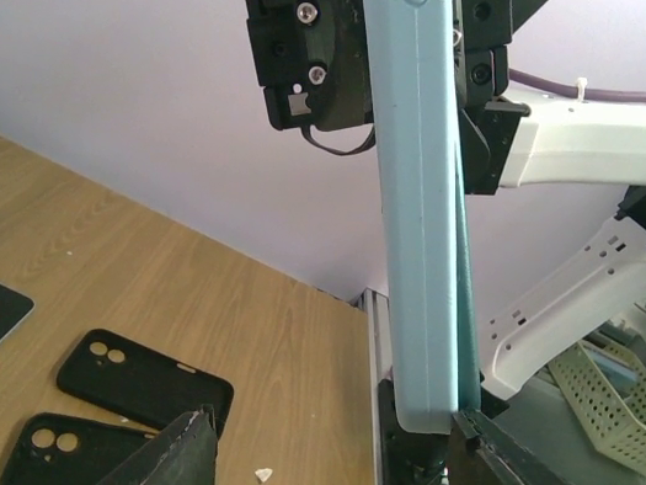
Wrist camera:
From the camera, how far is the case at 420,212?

84 mm.

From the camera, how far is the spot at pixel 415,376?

92 mm.

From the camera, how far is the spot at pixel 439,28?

77 mm.

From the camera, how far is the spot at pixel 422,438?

499 mm.

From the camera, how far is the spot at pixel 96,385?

411 mm.

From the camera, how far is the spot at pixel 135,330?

492 mm.

